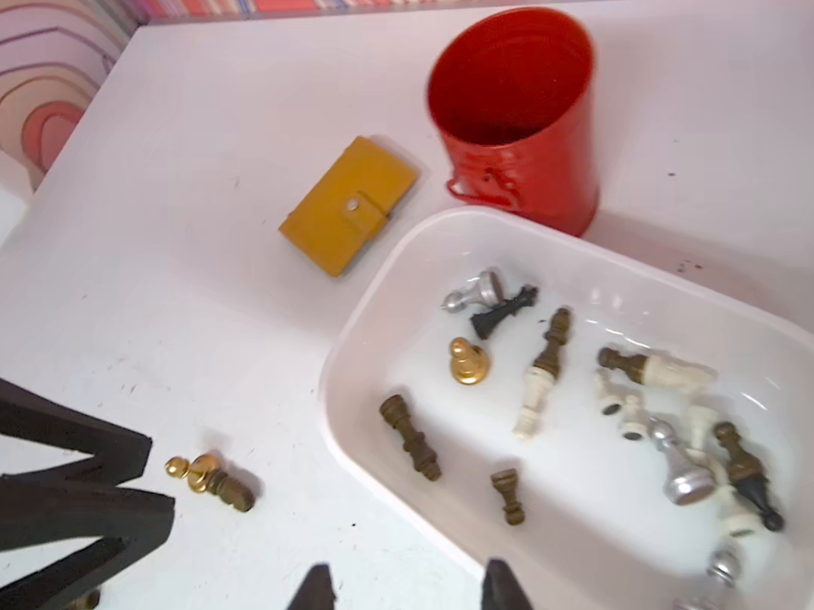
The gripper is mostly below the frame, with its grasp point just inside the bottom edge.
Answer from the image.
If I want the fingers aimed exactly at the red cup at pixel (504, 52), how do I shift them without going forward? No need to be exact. right by 2 inches and up by 3 inches
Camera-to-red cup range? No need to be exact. 13 inches
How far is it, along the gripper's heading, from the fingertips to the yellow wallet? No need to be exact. 13 inches
